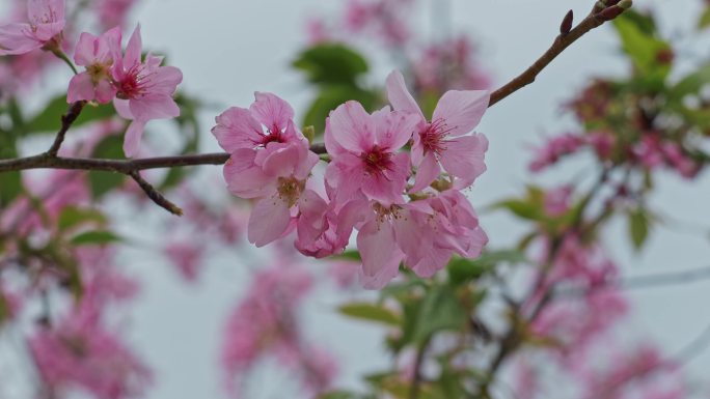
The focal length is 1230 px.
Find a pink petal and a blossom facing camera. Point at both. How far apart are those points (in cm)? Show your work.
Pink petal: pixel (378, 254), depth ≈ 35.3 cm
Blossom facing camera: pixel (142, 90), depth ≈ 36.0 cm
Offset across the image ≈ 8.3 cm
Depth offset = 36.0 - 35.3 = 0.7 cm
Straight-line distance = √(offset across the image² + depth offset²) = √(8.3² + 0.7²) = 8.3 cm
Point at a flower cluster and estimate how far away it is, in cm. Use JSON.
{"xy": [363, 179], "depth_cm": 33.6}
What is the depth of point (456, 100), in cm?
34.7
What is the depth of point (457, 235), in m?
0.362
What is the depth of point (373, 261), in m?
0.352
